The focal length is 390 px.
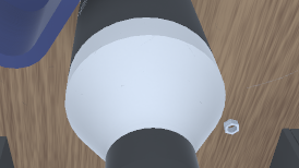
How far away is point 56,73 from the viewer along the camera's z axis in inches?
10.10

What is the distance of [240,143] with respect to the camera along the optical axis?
30.5 centimetres

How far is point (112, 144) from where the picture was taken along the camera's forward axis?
0.128 metres

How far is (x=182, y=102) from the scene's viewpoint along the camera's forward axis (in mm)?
131

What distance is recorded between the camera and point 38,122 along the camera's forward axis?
27.9 cm

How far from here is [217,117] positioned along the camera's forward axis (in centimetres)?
15.3

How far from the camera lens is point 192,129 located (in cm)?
13.2
